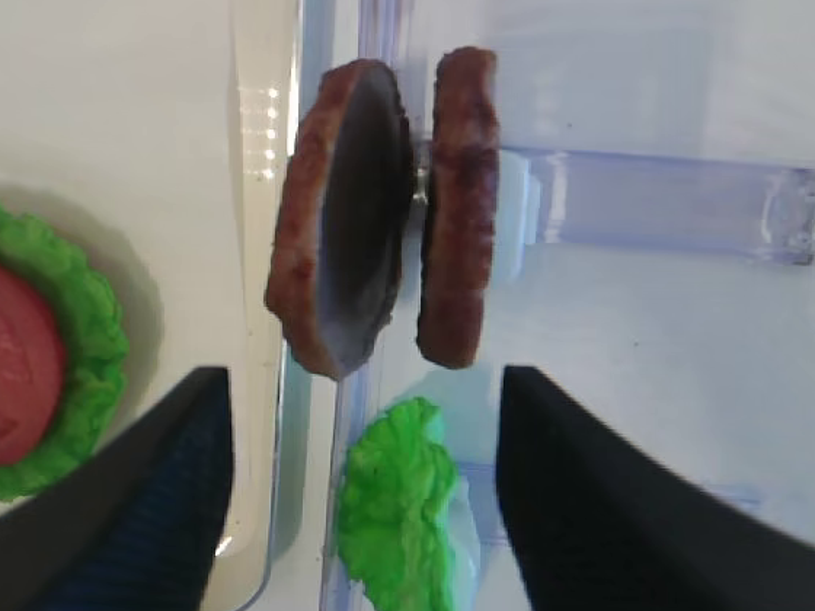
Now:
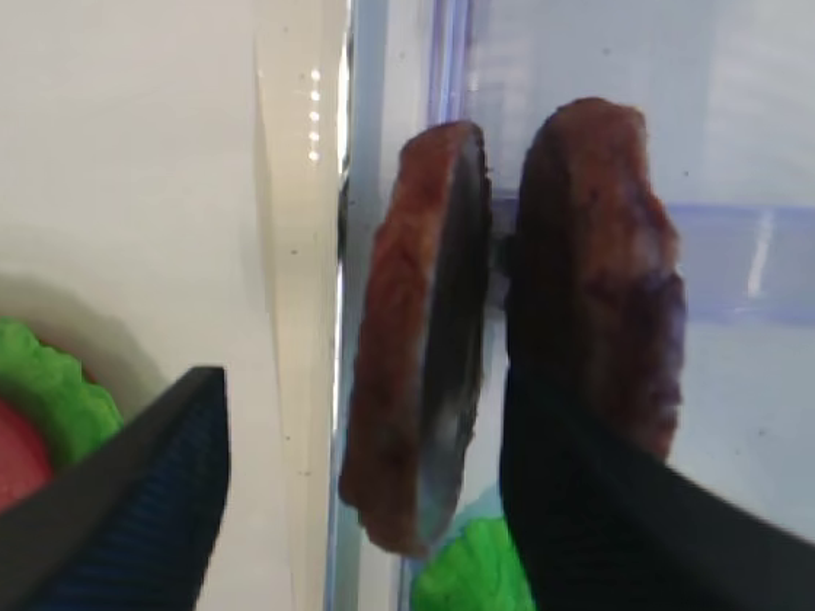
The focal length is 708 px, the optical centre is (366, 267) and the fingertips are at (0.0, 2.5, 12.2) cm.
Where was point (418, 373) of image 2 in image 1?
[318, 211]
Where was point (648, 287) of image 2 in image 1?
[471, 154]
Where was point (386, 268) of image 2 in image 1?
[302, 147]
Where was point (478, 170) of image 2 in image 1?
[393, 106]
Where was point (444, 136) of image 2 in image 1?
[355, 65]
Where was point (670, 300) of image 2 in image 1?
[485, 164]
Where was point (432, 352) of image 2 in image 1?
[333, 206]
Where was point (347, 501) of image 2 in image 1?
[270, 309]
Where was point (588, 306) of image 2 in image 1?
[436, 170]
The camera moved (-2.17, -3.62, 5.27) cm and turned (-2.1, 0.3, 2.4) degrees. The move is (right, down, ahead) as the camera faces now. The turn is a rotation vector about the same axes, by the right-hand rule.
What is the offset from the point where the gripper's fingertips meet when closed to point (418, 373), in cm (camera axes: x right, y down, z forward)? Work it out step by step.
Same point in image 1: (318, 211)
Lens distortion: small
Corrected for the turn = (318, 211) rotated by (2.1, -0.3, -2.4) degrees = (311, 187)
Shift in y = 187 - 373 = -186 px
Pixels from centre = 187 - 267 = -80 px
Depth = (focal length · move down - pixels from centre · move ahead) / shift = (708 · (-3.62) - (-80) · 5.27) / (-186) = (-2562.96 - (-421.6)) / (-186) = -2141.36 / (-186) = 11.5 cm
Right of the camera = (x - centre x) · depth / focal length = (418 - 366) · 11.5 / 708 = 0.8 cm
Down from the camera = (y - centre y) · depth / focal length = (373 - 267) · 11.5 / 708 = 1.7 cm
Offset = (right, down, depth) - fingertips = (0.8, 1.7, 11.5) - (0.0, 2.5, 12.2) = (0.8, -0.8, -0.7) cm
Would the fingertips close on that exact spot? maybe
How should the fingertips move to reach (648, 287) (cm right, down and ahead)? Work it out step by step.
Same point in image 1: (471, 154)
Lens distortion: small
Corrected for the turn = (471, 154) rotated by (2.1, -0.3, -2.4) degrees = (463, 123)
Shift in x = 463 - 648 = -185 px
Pixels from centre = 463 - 366 = 97 px
Depth = (focal length · move right - pixels from centre · move ahead) / shift = (708 · (-2.17) - 97 · 5.27) / (-185) = (-1536.36 - 511.19) / (-185) = -2047.55 / (-185) = 11.1 cm
Right of the camera = (x - centre x) · depth / focal length = (648 - 366) · 11.1 / 708 = 4.4 cm
Down from the camera = (y - centre y) · depth / focal length = (287 - 267) · 11.1 / 708 = 0.3 cm
Offset = (right, down, depth) - fingertips = (4.4, 0.3, 11.1) - (0.0, 2.5, 12.2) = (4.4, -2.2, -1.1) cm
Would the fingertips close on that exact spot? no
